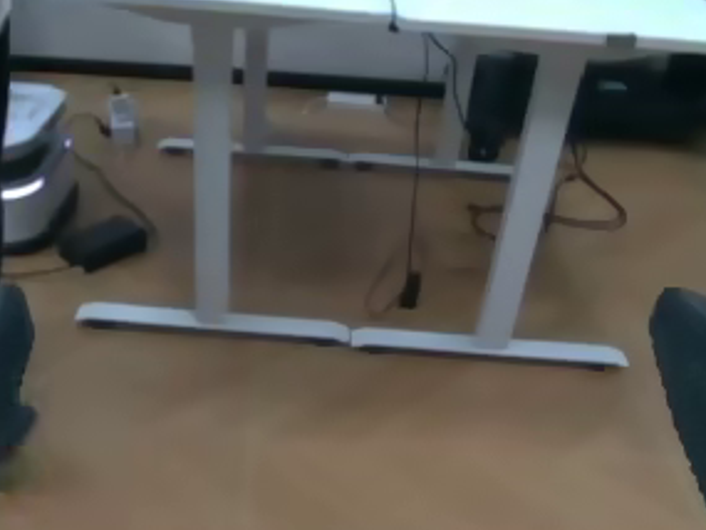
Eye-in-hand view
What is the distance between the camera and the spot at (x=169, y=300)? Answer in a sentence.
In camera coordinates, the spot at (x=169, y=300) has a depth of 1.82 meters.

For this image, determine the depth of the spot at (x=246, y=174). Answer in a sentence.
The spot at (x=246, y=174) lies at roughly 2.43 meters from the camera.

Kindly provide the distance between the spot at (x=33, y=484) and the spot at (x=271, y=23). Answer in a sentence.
The actual distance between the spot at (x=33, y=484) and the spot at (x=271, y=23) is close to 0.87 meters.

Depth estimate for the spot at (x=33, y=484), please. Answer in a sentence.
The distance between the camera and the spot at (x=33, y=484) comes out to 1.30 meters.

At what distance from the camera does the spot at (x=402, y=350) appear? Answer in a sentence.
Looking through the camera, the spot at (x=402, y=350) is about 1.73 meters away.

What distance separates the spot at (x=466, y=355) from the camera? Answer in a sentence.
From the viewpoint of this photo, the spot at (x=466, y=355) is 1.75 meters away.

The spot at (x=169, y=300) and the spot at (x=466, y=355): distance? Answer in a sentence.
The spot at (x=169, y=300) and the spot at (x=466, y=355) are 0.68 meters apart.

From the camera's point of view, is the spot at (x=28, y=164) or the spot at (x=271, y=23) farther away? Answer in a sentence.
Between the spot at (x=271, y=23) and the spot at (x=28, y=164), the object deeper in the scene is the spot at (x=28, y=164).

